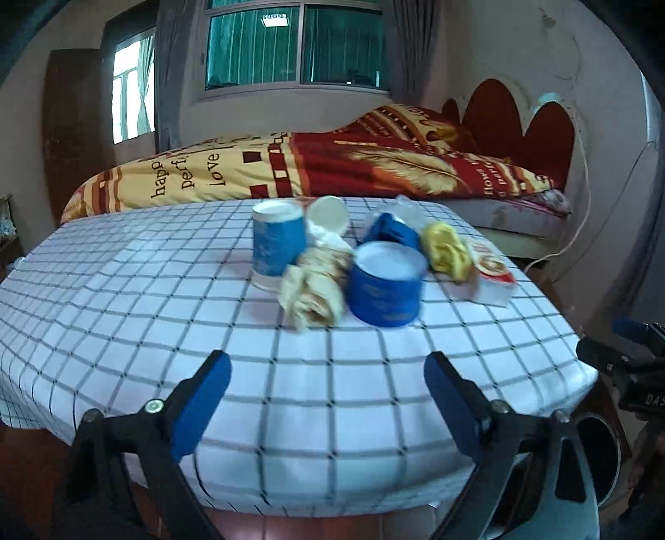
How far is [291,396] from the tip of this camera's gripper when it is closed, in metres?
0.07

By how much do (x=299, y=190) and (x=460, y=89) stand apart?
174.8 centimetres

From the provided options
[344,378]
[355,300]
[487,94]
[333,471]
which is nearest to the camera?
[333,471]

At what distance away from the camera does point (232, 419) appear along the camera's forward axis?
15.0 centimetres

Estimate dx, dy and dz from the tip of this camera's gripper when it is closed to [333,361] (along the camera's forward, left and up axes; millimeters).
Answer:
(68, -8, -29)

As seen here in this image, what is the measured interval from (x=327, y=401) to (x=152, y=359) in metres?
0.16

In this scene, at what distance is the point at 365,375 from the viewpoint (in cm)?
18.7

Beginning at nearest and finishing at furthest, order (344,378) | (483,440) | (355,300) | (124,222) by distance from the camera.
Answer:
(483,440) < (344,378) < (355,300) < (124,222)

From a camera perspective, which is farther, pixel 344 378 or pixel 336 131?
pixel 336 131

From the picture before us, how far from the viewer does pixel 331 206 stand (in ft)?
1.16

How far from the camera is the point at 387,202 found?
1.793 ft

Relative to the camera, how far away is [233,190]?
22.27 inches

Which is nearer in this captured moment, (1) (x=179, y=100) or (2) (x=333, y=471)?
(2) (x=333, y=471)

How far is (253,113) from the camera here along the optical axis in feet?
5.38

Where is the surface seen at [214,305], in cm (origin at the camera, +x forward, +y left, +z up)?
(25.0, 11.6, -2.4)

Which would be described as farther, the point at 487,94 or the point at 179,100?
the point at 179,100

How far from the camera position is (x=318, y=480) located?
127 mm

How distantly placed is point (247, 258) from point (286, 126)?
184.3 centimetres

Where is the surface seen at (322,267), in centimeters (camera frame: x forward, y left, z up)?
(23.5, 0.2, 1.5)

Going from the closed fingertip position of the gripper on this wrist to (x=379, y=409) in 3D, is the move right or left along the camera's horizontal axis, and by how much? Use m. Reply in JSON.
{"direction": "right", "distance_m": 0.039}

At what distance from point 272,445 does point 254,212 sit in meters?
0.21

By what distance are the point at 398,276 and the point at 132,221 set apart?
1.936 feet

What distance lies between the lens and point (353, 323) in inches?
9.26

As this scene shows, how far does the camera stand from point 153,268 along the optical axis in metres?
0.31

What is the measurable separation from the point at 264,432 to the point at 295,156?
58.5cm

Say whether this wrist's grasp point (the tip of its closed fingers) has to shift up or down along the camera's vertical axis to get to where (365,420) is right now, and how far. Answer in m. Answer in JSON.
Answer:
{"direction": "down", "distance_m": 0.059}

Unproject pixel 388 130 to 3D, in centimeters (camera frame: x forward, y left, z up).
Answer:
(131.2, -39.1, 93.1)
